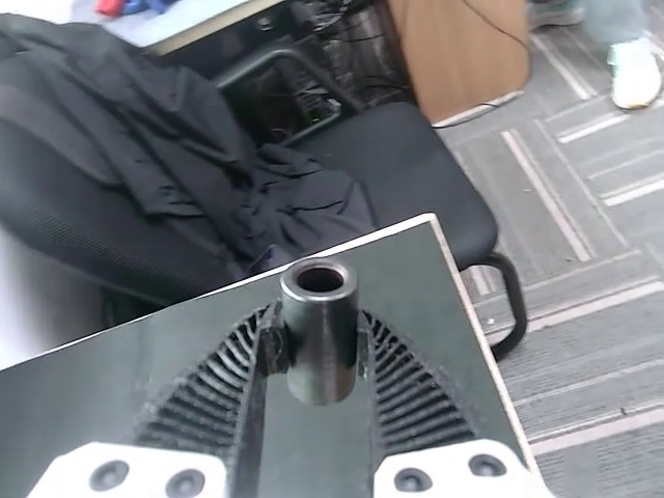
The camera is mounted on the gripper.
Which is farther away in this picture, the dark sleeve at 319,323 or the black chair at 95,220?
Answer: The black chair
